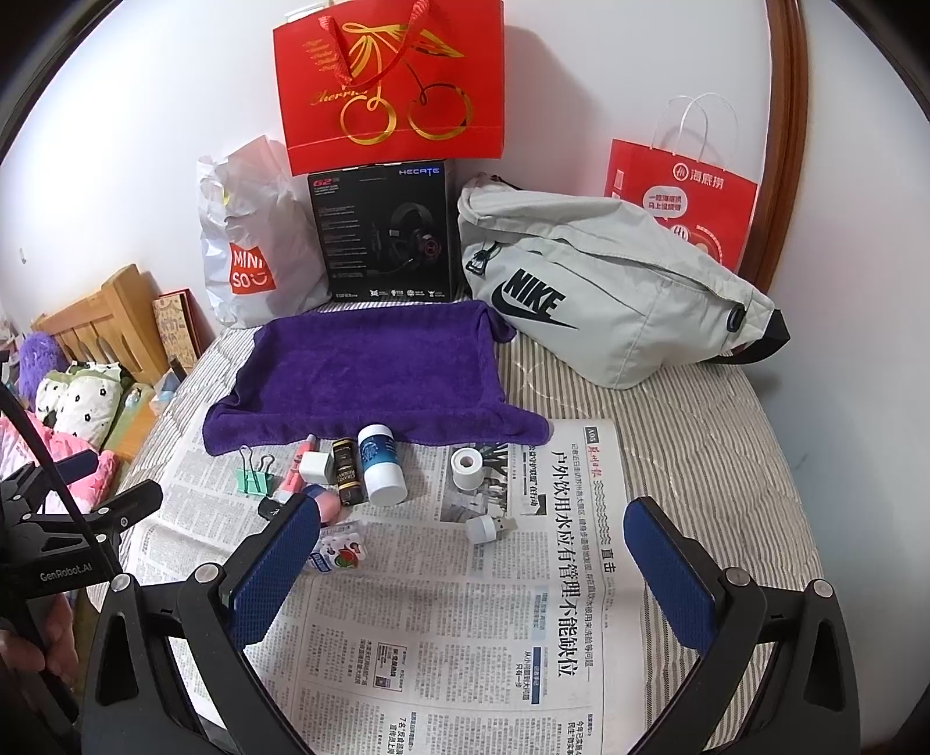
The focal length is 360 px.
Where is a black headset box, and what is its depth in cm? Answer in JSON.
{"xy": [385, 221], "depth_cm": 47.0}
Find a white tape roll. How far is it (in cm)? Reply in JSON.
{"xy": [466, 460], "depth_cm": 32.5}
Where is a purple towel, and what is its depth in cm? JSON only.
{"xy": [418, 370], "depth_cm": 44.3}
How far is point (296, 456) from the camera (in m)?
0.344
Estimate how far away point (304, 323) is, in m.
0.489
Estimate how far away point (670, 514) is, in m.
0.297
